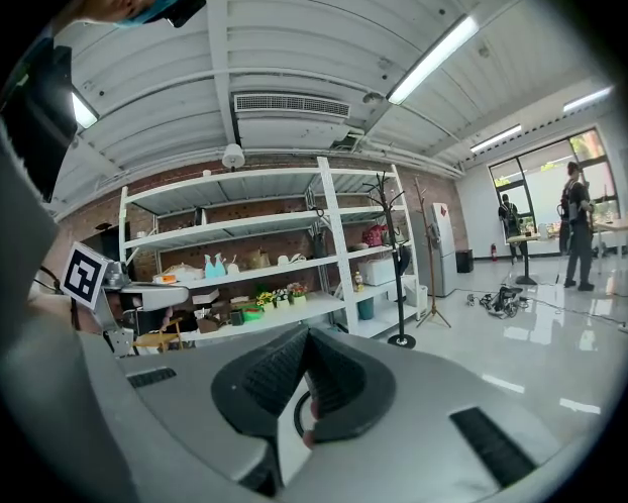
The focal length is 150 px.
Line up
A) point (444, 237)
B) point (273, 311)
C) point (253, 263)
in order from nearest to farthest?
point (273, 311), point (253, 263), point (444, 237)

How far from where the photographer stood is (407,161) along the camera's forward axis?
239.0 centimetres

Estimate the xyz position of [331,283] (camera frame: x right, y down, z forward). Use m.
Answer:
(0.235, 0.423, 1.999)

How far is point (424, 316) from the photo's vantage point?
1.671 meters

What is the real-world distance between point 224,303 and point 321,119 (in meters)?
2.320

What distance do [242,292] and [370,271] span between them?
1475 millimetres

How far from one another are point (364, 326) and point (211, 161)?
2.780 m

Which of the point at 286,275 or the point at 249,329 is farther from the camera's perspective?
the point at 286,275

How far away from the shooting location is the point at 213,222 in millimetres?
1604

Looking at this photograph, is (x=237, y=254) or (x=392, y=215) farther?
(x=392, y=215)

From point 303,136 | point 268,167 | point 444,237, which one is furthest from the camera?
point 444,237

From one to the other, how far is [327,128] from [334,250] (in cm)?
155.6

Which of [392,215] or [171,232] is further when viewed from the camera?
[392,215]

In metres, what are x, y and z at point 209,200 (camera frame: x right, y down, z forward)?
(-1.167, -0.577, 1.472)

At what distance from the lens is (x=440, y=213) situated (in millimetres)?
2007

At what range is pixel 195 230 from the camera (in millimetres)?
998

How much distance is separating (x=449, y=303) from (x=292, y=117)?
10.494ft

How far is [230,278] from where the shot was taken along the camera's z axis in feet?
3.490

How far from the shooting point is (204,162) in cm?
158.8

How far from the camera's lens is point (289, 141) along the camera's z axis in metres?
1.712

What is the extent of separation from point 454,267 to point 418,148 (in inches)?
98.33

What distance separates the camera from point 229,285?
64.56 inches

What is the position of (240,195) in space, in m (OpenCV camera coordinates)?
(-0.814, -0.628, 1.556)
